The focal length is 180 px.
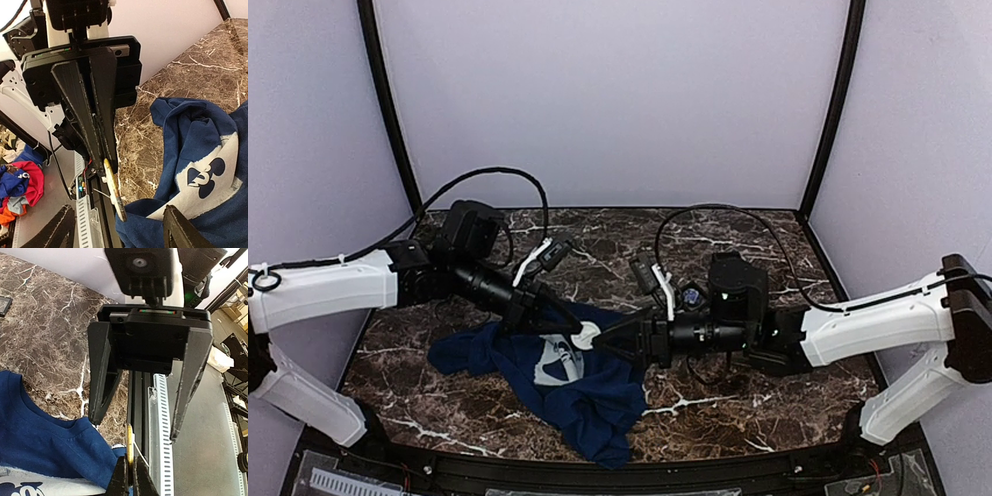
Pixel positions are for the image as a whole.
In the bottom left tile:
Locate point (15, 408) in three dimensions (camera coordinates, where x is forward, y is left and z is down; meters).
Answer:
(0.238, 0.170, 0.058)

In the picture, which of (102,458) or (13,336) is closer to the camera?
(102,458)

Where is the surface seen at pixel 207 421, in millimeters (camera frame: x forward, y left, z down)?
(522, -273, 161)

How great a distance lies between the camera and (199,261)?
0.147m

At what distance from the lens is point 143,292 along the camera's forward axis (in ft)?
0.392

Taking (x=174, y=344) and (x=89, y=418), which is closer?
(x=89, y=418)

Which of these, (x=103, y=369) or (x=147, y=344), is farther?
(x=147, y=344)

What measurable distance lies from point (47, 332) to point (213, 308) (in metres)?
0.646

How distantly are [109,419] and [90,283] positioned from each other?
1.621ft

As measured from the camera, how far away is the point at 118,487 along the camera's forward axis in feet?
0.213

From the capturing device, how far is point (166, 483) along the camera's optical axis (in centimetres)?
32.1

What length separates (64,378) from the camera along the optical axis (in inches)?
13.48

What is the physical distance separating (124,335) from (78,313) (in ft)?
1.217

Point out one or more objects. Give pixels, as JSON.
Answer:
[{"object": "brooch", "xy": [129, 440]}]

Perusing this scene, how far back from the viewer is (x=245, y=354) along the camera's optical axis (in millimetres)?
2976

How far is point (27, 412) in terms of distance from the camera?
0.798 feet

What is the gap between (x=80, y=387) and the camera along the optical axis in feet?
1.156

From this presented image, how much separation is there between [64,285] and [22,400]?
42.9 cm
